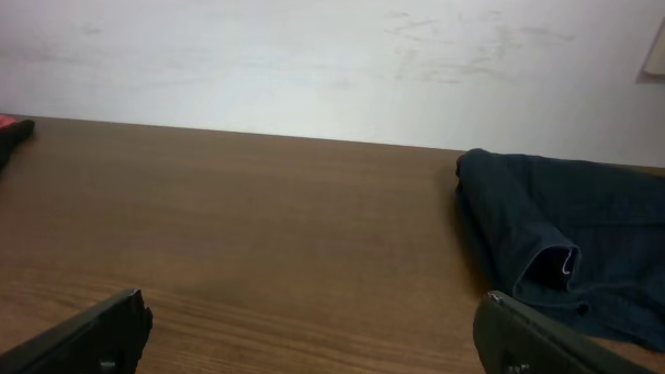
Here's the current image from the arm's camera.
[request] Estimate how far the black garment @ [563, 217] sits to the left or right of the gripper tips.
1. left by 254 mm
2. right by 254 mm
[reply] 2
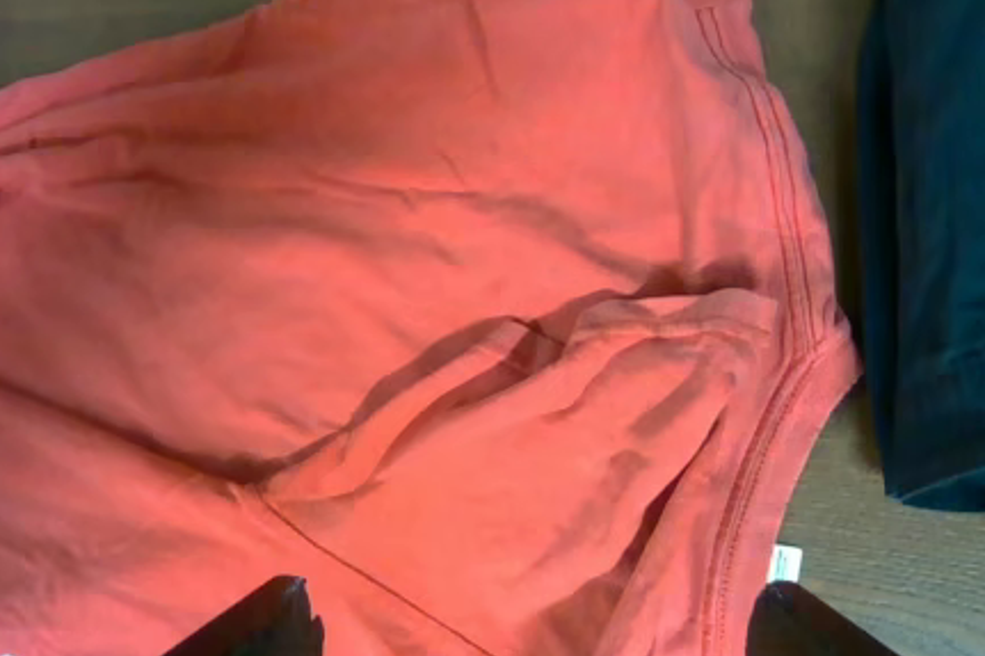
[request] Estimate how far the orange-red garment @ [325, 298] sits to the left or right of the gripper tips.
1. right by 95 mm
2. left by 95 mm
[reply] 2
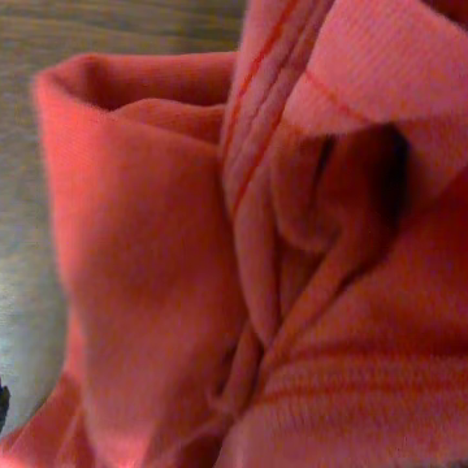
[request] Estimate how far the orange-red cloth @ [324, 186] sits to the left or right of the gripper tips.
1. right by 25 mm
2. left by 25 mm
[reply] 1
